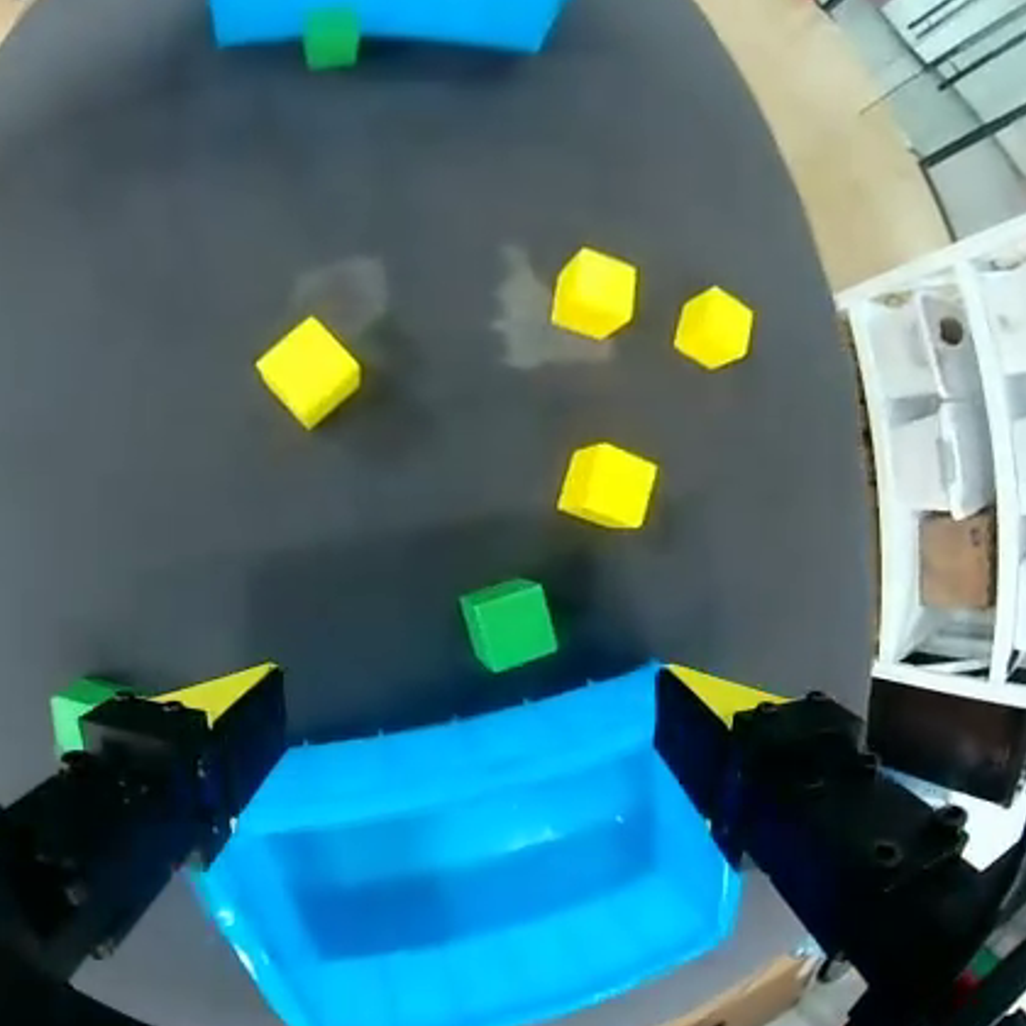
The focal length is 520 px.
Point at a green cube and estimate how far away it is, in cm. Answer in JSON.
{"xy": [506, 624], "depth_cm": 20.3}
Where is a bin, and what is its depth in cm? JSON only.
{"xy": [475, 900], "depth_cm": 21.5}
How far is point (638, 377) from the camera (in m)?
0.254
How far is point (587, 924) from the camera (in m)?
0.218
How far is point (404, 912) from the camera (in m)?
0.206
